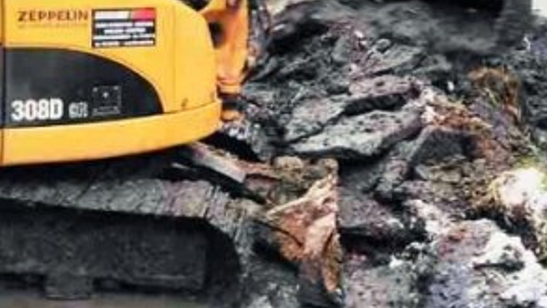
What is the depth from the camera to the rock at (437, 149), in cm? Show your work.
Edges: (405, 165), (470, 140)
Physical size across the view: about 38.5 cm
Size in the image = sqrt((470 - 405)^2 + (165 - 140)^2) = 70 px
Focal length: about 1270 px
Depth = focal length * physical size / size in the image = 1270 * 38.5 / 70 = 698.5 cm
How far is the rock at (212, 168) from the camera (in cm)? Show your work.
Edges: (183, 148), (246, 180)
Physical size across the view: about 34.8 cm
Size in the image = sqrt((246 - 183)^2 + (180 - 148)^2) = 71 px
Depth = focal length * physical size / size in the image = 1270 * 34.8 / 71 = 622.5 cm
